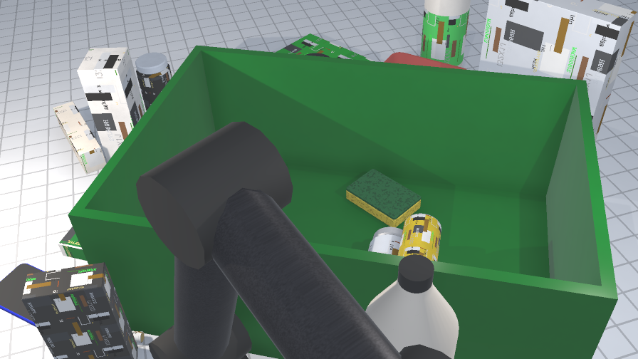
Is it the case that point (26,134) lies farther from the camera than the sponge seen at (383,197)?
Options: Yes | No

Yes

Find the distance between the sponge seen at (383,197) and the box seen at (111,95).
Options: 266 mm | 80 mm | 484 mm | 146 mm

484 mm

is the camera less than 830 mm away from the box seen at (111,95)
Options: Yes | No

No

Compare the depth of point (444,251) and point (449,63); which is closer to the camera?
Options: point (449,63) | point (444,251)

point (444,251)

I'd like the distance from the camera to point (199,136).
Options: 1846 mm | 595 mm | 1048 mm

1048 mm

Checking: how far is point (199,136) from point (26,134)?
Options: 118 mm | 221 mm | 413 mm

413 mm

